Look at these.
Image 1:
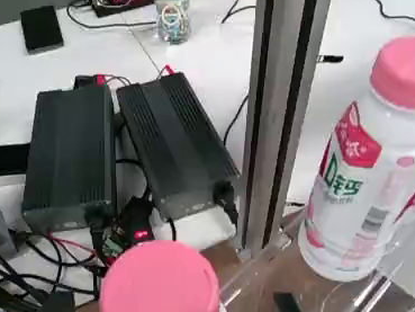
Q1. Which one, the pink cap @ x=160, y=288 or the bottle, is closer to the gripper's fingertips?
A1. The pink cap

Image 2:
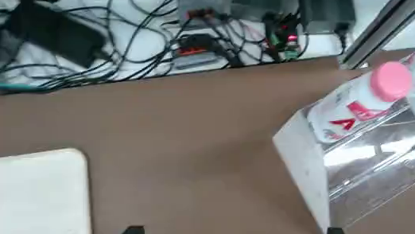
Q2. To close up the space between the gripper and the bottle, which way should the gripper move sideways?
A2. Right

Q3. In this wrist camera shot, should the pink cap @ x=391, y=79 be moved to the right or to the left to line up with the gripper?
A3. Left

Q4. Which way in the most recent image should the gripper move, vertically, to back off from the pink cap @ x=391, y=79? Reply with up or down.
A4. Down

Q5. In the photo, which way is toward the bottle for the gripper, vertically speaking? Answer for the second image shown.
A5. Up

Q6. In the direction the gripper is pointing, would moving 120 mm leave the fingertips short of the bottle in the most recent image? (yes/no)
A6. Yes

